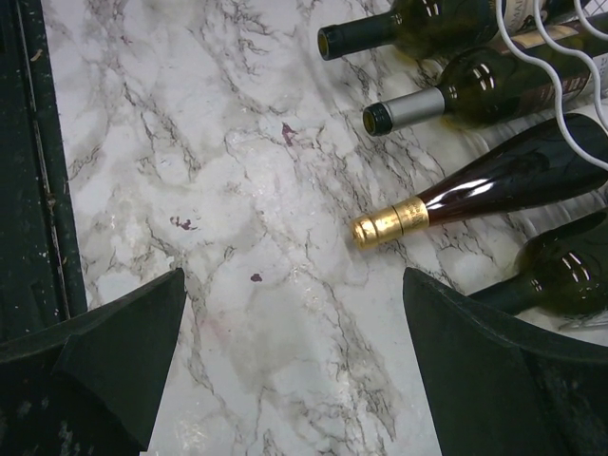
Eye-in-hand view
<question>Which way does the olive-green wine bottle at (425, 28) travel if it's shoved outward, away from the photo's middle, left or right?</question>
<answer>Right</answer>
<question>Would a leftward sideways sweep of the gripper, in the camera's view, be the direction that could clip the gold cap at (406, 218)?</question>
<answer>No</answer>
